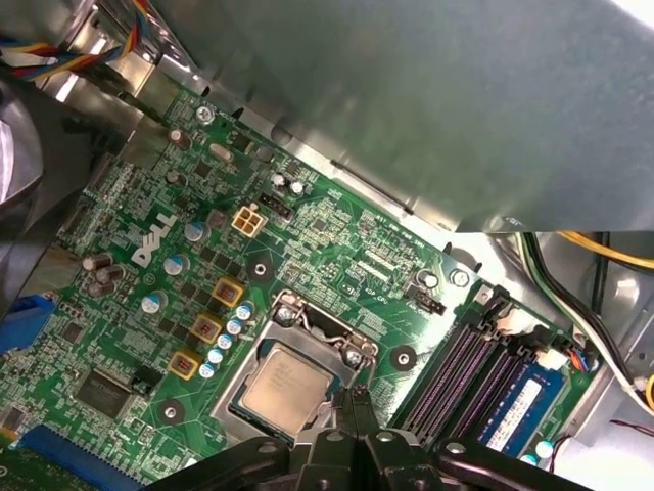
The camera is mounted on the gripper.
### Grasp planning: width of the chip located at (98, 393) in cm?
2.1 cm

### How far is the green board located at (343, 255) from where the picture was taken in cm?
18.0 cm

